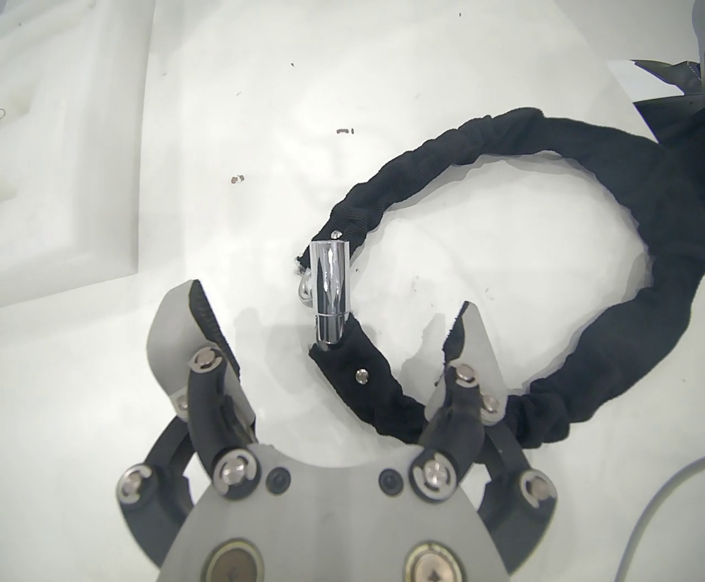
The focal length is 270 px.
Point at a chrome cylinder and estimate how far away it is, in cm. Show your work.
Pixel: (329, 255)
Edge pixels: (329, 240), (332, 344)
Apparent size = sqrt((332 - 329)^2 + (344 - 240)^2) = 104 px
Physical size ≈ 4.7 cm
Depth = focal length * physical size / apparent size = 270 * 4.7 / 104 = 12.2 cm
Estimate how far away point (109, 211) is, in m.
0.158
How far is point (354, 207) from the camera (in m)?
0.148
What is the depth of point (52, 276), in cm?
15.0
